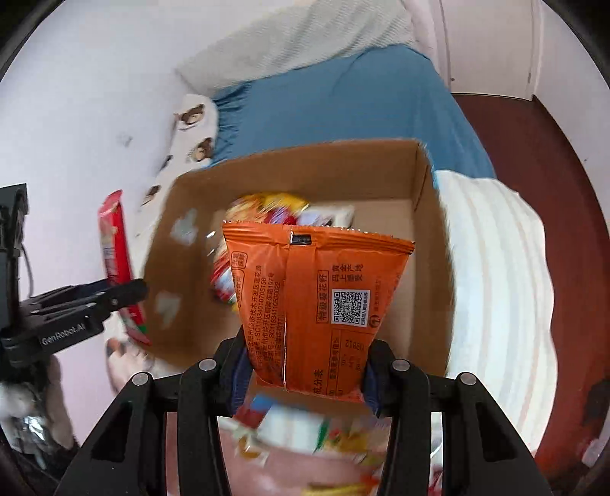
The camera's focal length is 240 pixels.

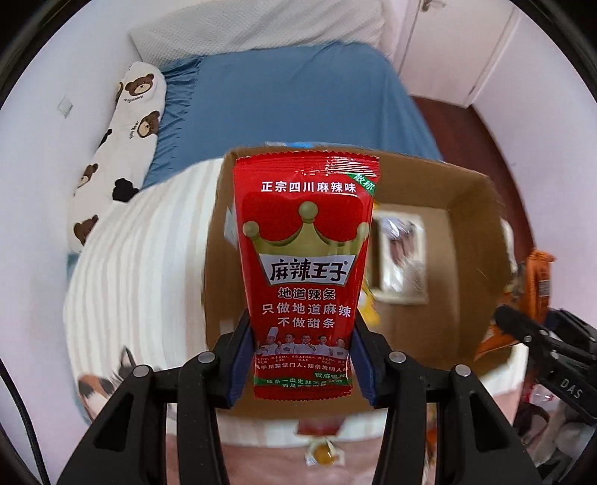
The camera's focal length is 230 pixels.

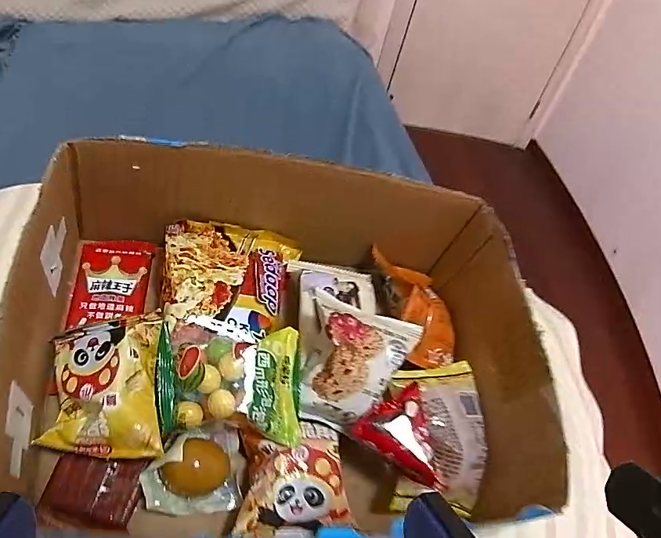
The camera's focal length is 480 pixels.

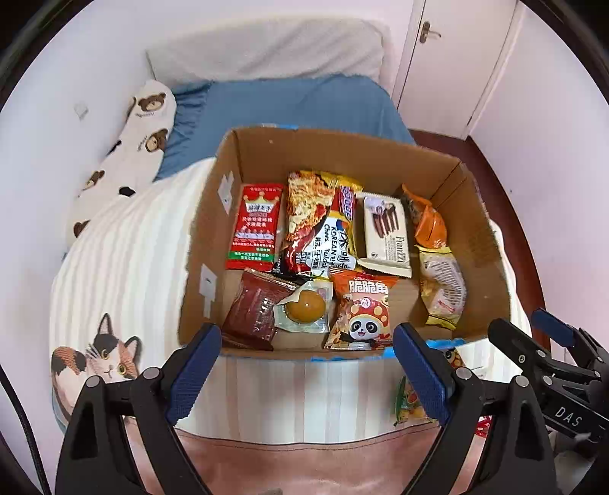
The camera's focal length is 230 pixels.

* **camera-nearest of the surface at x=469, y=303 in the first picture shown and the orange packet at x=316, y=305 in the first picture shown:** the orange packet at x=316, y=305 in the first picture shown
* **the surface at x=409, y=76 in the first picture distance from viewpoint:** 67.9 cm
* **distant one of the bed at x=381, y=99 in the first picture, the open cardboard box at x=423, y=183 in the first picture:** the bed
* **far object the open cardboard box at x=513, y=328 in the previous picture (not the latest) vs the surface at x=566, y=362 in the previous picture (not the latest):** the surface at x=566, y=362 in the previous picture (not the latest)
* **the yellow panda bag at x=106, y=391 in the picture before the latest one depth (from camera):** 22.9 cm
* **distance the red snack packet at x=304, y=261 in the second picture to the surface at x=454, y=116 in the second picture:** 205.9 cm
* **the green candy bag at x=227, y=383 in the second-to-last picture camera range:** 25.6 cm
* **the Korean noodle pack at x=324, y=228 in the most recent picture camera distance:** 25.7 cm
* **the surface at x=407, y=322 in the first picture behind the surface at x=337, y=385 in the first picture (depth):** 12.8 cm
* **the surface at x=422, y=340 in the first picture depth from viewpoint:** 17.2 cm
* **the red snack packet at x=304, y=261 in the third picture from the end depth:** 8.5 cm
